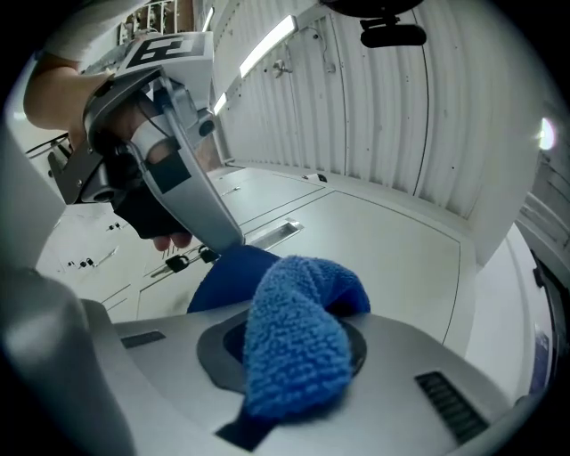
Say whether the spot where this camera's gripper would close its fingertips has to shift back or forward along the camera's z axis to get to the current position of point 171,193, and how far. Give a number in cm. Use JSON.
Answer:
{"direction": "back", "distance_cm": 4.7}

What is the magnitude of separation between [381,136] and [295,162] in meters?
1.33

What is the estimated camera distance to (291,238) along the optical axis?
188mm

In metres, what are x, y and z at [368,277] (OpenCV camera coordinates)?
(0.085, 0.051, 0.122)

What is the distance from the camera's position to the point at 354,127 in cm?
103.8

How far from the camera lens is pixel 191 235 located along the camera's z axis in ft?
0.33

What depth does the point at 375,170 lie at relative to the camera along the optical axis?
109.2 cm

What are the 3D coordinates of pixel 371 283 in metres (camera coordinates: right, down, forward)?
(0.086, 0.056, 0.116)

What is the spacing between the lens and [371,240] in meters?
0.16

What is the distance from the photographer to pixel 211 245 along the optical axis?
82 millimetres

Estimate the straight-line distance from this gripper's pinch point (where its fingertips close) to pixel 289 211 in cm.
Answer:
16.4

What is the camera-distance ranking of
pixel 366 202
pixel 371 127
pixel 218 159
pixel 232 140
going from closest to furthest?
pixel 366 202 → pixel 371 127 → pixel 232 140 → pixel 218 159

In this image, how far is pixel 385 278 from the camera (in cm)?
11.6

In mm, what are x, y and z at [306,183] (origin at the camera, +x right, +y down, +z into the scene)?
(58, -123, 359)

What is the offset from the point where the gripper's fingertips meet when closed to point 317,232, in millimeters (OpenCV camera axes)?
(52, -46, 83)

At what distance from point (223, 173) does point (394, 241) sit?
16.081ft

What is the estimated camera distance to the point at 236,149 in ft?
12.78

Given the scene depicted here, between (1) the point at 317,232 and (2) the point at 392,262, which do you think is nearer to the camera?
(2) the point at 392,262

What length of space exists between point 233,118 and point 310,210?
4402 millimetres

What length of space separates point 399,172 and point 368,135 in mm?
431

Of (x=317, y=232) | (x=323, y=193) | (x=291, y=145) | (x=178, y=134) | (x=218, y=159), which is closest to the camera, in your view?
(x=178, y=134)

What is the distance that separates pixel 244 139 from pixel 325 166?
2694mm

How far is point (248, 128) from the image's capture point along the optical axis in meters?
2.69

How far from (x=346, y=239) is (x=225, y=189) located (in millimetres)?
430

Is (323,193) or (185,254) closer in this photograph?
(185,254)

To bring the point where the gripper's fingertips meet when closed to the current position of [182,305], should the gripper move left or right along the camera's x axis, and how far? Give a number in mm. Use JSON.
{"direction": "left", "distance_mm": 111}

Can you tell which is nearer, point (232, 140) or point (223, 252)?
point (223, 252)
